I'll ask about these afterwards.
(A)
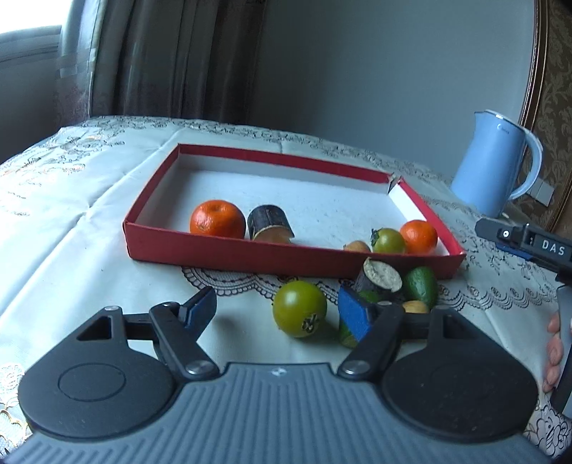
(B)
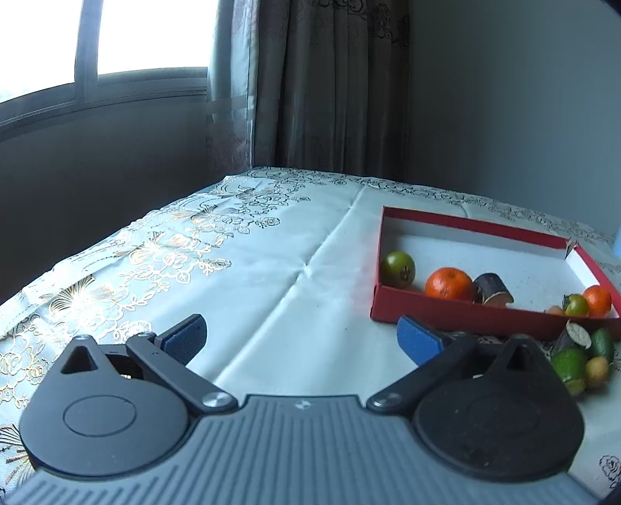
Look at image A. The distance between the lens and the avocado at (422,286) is 19.4cm.
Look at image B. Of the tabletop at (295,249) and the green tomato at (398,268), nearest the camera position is the green tomato.
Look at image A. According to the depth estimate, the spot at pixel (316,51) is 103.0cm from the camera.
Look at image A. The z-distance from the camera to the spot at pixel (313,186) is 36.0cm.
